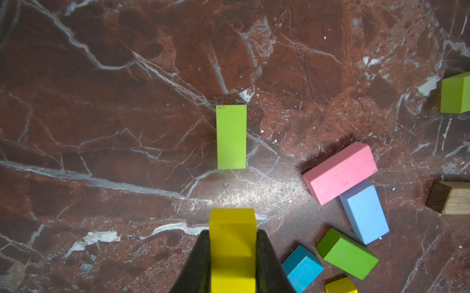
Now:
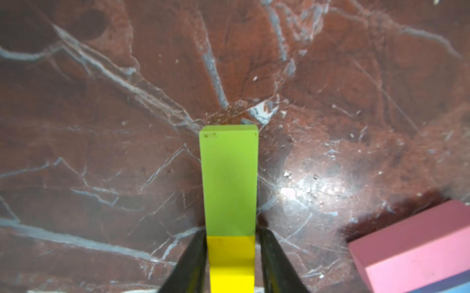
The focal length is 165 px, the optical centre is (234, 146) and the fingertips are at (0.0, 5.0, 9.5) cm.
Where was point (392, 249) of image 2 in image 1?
[324, 170]
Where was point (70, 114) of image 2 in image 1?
[135, 100]
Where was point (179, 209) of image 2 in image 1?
[199, 158]
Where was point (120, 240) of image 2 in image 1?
[159, 184]
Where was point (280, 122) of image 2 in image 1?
[256, 100]
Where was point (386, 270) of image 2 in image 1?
[321, 182]
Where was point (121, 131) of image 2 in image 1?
[165, 109]
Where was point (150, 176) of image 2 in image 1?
[182, 137]
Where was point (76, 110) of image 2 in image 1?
[139, 98]
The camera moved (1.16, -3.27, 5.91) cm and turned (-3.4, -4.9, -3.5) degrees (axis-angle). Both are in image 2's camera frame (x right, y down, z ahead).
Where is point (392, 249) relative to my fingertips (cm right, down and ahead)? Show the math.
Match in image 1: (324, 170)
Lens distortion: small
With the camera's turn undone = (324, 170) rotated by (3.4, 4.9, 3.5) degrees = (341, 167)
Shift in y = 167 - 249 = -82 px
Pixels from centre = 167 - 146 = 21 px
Depth = (focal length * move down - pixels from centre * move ahead) / shift = (165 * (-3.27) - 21 * 5.91) / (-82) = (-539.55 - 124.11) / (-82) = -663.66 / (-82) = 8.1 cm
Right of the camera ~ 7.8 cm
Down from the camera ~ 4.8 cm
From the fingertips = (right, down, depth) - fingertips = (7.8, 4.8, 8.1) - (0.0, 5.0, 9.5) = (7.8, -0.2, -1.4) cm
Between the fingers? no
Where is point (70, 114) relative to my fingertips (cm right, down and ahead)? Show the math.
Match in image 1: (135, 100)
Lens distortion: small
With the camera's turn undone = (135, 100) rotated by (3.4, 4.9, 3.5) degrees = (155, 86)
Shift in x = 155 - 70 = 85 px
Pixels from centre = 155 - 234 = -79 px
Depth = (focal length * move right - pixels from centre * move ahead) / shift = (165 * 1.16 - (-79) * 5.91) / 85 = (191.4 - (-466.89)) / 85 = 658.29 / 85 = 7.7 cm
Right of the camera = (x - centre x) * depth / focal length = (70 - 234) * 7.7 / 165 = -7.7 cm
Down from the camera = (y - centre y) * depth / focal length = (114 - 146) * 7.7 / 165 = -1.5 cm
From the fingertips = (right, down, depth) - fingertips = (-7.7, -1.5, 7.7) - (0.0, 5.0, 9.5) = (-7.7, -6.5, -1.8) cm
Between the fingers? no
